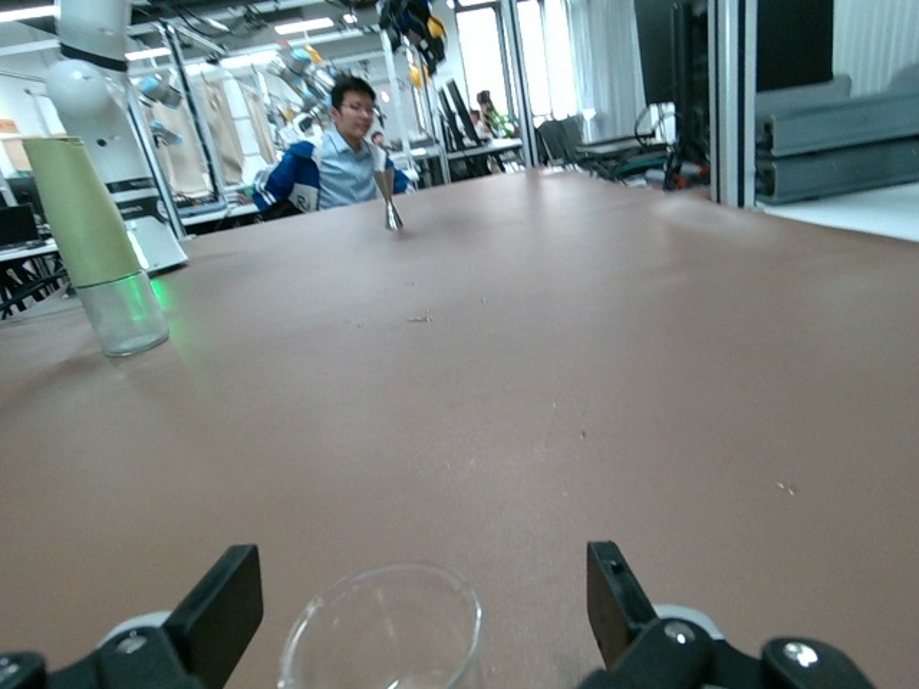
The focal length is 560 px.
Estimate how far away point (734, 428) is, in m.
0.292
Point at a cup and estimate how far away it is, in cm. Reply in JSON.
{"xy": [397, 625], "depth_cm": 21.4}
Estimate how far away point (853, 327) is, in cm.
37.4
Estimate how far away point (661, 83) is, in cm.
134.3
